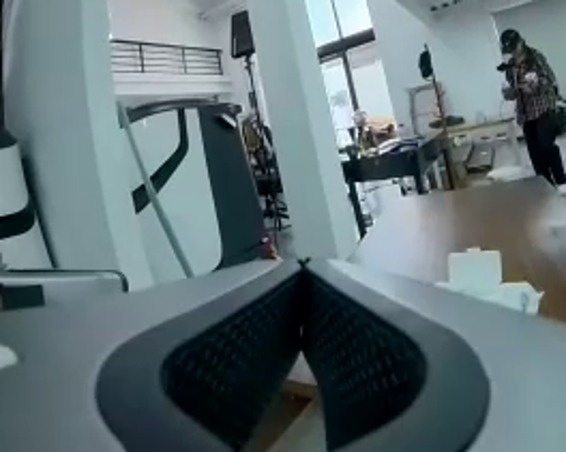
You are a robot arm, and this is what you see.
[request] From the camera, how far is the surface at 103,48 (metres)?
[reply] 0.883
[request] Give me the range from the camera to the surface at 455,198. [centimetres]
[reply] 111.2
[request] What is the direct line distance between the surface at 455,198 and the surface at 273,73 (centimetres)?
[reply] 98.6
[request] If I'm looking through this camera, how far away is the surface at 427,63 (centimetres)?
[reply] 283.4
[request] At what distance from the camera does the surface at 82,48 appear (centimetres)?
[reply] 83.3
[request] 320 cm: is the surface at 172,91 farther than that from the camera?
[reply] yes
